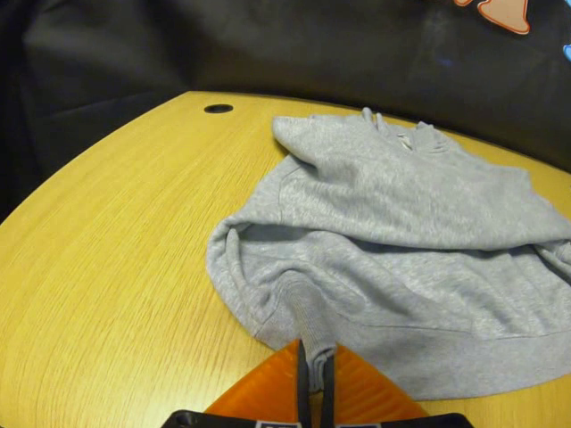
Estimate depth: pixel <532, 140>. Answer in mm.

454 millimetres or so.

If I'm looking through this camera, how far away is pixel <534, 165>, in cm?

About 47.4 centimetres from the camera.

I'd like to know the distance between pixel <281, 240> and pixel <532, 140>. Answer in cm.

Estimated: 65.1 centimetres.

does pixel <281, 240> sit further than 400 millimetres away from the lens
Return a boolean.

false

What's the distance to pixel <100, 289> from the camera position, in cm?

17.1 centimetres.

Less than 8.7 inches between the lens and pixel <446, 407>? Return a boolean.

true

